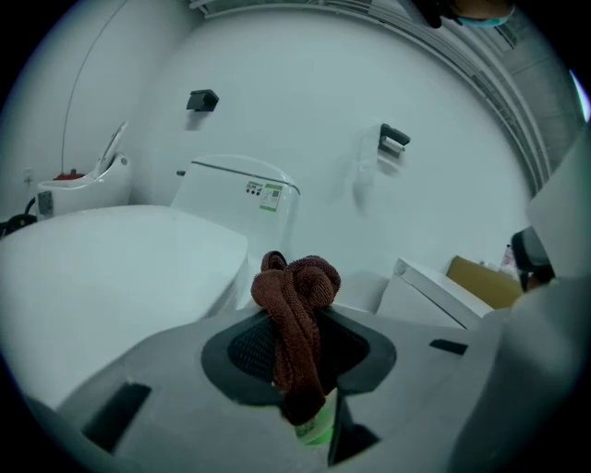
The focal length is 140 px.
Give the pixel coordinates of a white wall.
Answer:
[306, 92]

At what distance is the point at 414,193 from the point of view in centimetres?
64.4

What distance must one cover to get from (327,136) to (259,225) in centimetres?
62.3

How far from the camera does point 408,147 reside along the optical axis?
595 mm

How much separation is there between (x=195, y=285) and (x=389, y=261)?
35.56 inches

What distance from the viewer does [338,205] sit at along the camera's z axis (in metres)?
0.695

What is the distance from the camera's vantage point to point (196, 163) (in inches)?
14.59

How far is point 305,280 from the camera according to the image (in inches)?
3.44

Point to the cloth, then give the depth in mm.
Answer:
(295,324), 73 mm

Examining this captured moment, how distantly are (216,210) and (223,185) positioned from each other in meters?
0.078

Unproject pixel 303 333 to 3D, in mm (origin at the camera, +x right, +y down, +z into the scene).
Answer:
(5, 57, 72)

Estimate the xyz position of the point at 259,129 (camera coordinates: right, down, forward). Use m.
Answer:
(-0.193, -0.582, 0.644)

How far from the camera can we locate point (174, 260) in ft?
0.436

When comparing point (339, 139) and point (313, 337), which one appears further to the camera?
point (339, 139)

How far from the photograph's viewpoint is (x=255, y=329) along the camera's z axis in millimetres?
65

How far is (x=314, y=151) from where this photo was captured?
65.2 centimetres

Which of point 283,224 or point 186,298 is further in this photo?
point 283,224

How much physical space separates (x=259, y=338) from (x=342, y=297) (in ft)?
2.743

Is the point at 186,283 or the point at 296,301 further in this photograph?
the point at 186,283
